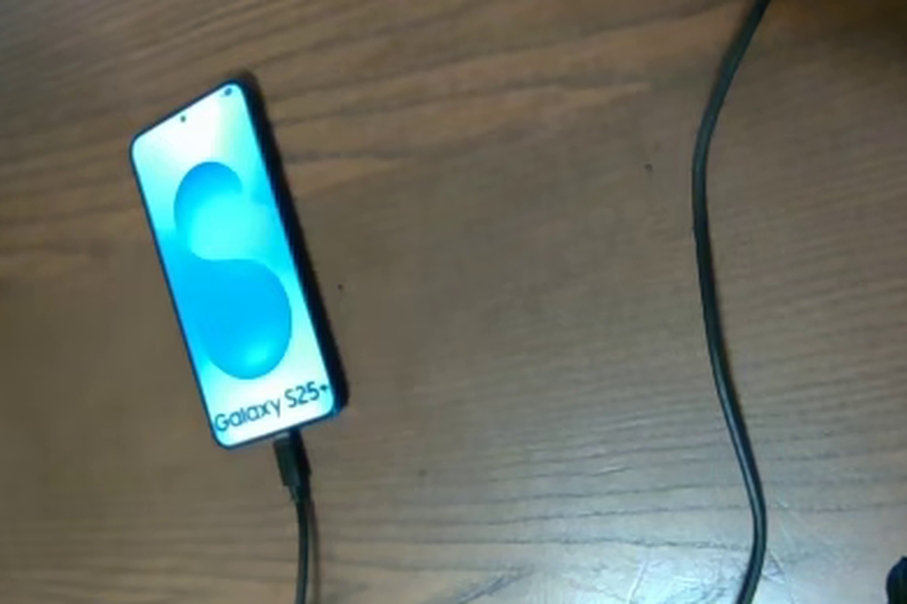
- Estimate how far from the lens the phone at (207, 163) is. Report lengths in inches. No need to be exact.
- Maybe 13 in.
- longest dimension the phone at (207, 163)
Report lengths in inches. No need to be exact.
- Around 6 in, longest side.
